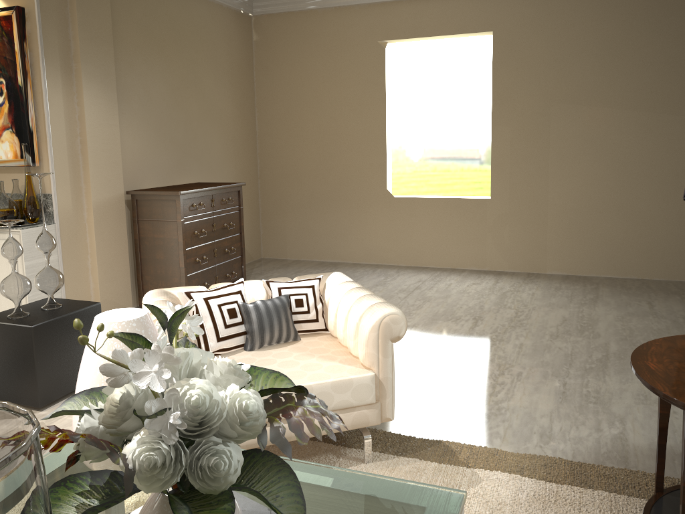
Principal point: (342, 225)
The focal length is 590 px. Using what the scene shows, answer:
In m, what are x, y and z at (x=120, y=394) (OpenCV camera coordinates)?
(-0.38, 0.29, 1.00)

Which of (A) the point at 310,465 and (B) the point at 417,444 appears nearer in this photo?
(B) the point at 417,444

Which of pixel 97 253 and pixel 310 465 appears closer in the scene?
pixel 97 253

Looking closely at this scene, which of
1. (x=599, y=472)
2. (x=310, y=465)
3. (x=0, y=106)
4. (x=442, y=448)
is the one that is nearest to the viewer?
(x=599, y=472)

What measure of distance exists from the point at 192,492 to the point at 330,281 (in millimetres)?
1428

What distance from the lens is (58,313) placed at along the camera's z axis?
2611 millimetres

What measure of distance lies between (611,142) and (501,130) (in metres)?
0.82

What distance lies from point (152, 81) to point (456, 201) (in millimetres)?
2575

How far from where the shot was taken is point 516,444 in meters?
2.15

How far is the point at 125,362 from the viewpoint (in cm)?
96

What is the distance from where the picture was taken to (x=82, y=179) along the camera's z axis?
11.8ft

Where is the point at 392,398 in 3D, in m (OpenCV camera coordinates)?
(0.17, 0.59, 2.00)

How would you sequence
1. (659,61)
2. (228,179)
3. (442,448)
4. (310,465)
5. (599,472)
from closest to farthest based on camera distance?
1. (599,472)
2. (442,448)
3. (659,61)
4. (228,179)
5. (310,465)

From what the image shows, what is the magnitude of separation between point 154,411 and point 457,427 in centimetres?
159

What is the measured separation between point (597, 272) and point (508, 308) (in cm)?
127

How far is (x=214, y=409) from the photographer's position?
990 millimetres

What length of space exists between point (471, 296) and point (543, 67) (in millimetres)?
1897

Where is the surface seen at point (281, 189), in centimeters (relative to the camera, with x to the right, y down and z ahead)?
(-57, -34, 558)

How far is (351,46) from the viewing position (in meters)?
5.15

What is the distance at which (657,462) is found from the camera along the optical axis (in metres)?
1.73

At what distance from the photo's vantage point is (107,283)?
375cm

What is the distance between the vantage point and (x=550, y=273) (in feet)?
15.8

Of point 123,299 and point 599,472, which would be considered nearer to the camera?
point 599,472
